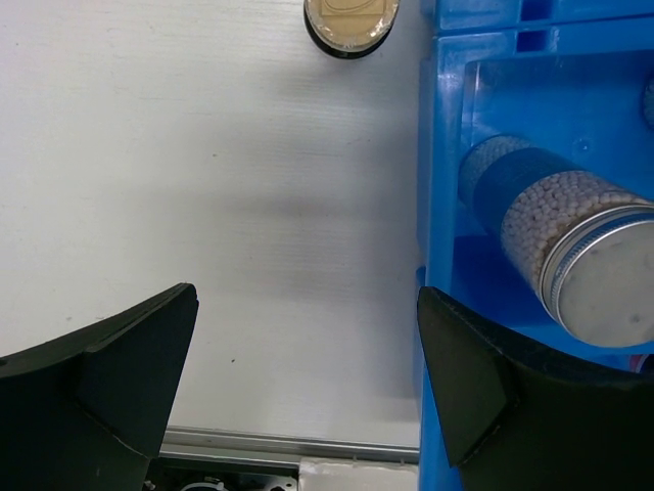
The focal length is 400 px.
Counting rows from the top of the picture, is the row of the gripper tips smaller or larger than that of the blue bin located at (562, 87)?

larger

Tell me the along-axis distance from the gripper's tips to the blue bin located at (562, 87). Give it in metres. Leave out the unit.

0.162

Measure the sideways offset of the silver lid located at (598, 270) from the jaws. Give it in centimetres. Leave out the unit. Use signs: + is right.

+10.8

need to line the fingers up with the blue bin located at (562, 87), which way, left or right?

right

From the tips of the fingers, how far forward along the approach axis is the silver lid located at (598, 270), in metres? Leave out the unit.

0.006

